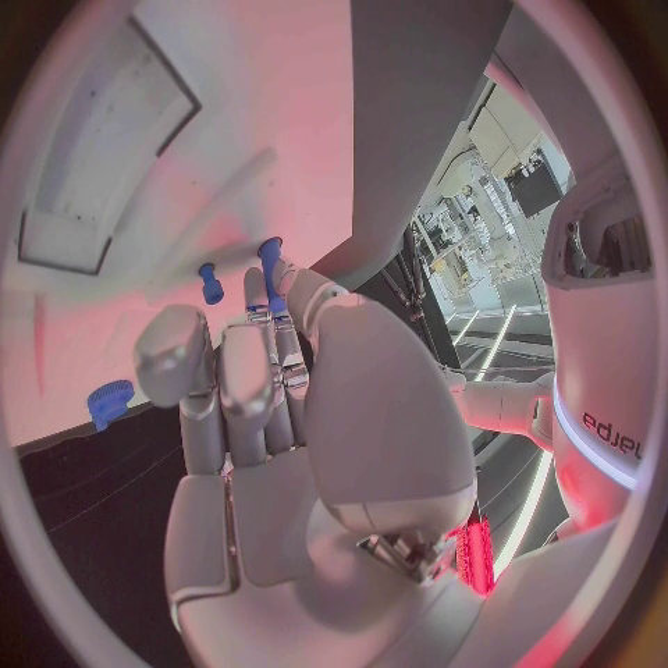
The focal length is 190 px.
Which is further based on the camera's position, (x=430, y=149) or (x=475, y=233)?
(x=475, y=233)

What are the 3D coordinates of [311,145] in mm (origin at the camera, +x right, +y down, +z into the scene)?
(-9, -87, 88)

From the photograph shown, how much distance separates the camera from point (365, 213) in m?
0.206

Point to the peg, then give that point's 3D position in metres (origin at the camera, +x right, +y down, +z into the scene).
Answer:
(267, 269), at (-0.042, -0.036, 0.126)

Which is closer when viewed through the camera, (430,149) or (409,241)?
(430,149)

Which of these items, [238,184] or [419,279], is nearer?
[238,184]

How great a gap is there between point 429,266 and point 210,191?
11.342ft

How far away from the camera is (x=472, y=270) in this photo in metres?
2.890

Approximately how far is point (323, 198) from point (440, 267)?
3.385 m

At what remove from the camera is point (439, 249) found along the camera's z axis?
9.453ft

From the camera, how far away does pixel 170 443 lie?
62.8 centimetres

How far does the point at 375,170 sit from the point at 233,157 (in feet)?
0.416

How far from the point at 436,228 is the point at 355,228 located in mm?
3621

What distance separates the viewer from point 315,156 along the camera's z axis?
9.7 centimetres

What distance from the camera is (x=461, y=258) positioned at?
2.817m

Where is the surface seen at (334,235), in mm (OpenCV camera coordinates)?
(9, -92, 210)

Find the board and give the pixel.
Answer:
(210, 125)

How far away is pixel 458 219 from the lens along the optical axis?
261.6cm

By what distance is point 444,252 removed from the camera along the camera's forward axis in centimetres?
267.8
